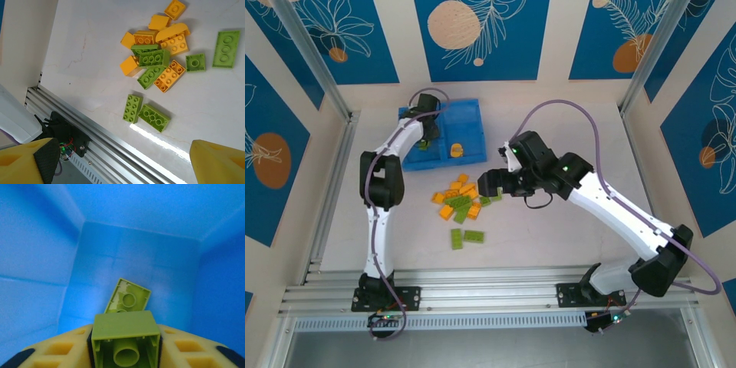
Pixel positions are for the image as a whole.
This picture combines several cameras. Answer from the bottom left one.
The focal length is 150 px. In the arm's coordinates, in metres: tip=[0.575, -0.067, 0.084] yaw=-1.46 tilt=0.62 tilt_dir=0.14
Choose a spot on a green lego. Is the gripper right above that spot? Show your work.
Green lego: pixel (125, 326)
Going straight down, the gripper lands at: (125, 331)
Error right in the image ≈ 0.001 m
Error up in the image ≈ 0.006 m
Image right, in the arm's axes = (cos(yaw), sin(yaw)) = (cos(-1.46), sin(-1.46)) = (0.111, -0.994)
Image up, in the arm's axes = (-sin(yaw), cos(yaw)) = (0.994, 0.111)
Move = error right * image right + error up * image up = 0.001 * (0.111, -0.994) + 0.006 * (0.994, 0.111) = (0.006, 0.000) m
New position = tip + move = (0.575, -0.067) + (0.006, 0.000) = (0.581, -0.067) m
Distance to move = sqrt(0.006^2 + 0.000^2) = 0.006 m
Lined up (within 0.02 m)? 0.006 < 0.02, so yes
